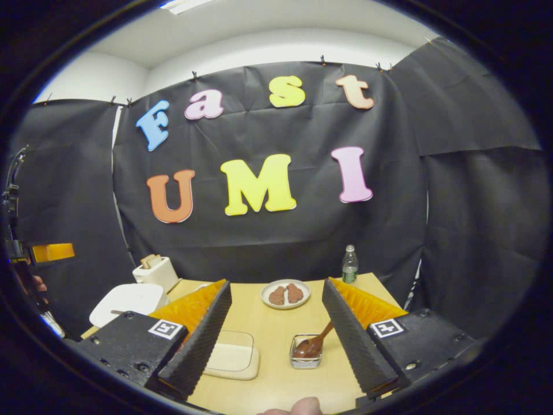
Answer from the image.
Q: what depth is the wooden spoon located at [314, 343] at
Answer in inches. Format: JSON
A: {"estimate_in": 12.2}
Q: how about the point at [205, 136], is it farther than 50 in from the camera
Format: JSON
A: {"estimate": false}
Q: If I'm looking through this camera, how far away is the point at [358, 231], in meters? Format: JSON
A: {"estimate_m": 0.874}
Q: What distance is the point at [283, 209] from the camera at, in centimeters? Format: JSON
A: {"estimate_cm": 90.6}
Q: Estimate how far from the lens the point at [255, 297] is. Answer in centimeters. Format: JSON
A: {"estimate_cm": 68.2}
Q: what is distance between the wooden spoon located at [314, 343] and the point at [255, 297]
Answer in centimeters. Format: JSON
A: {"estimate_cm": 41.8}
